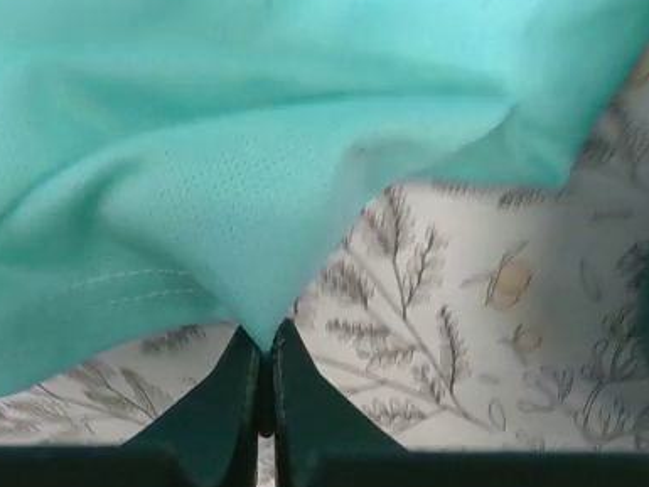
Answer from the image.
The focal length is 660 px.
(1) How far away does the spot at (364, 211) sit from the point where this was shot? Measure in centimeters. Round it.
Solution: 17 cm
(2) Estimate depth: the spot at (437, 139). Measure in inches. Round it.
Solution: 6 in
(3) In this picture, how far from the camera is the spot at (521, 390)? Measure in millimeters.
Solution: 194 mm
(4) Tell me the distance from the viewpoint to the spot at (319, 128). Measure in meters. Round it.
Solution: 0.15 m
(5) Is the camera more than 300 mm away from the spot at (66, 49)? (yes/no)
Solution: no
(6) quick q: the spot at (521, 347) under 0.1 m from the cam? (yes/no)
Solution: no
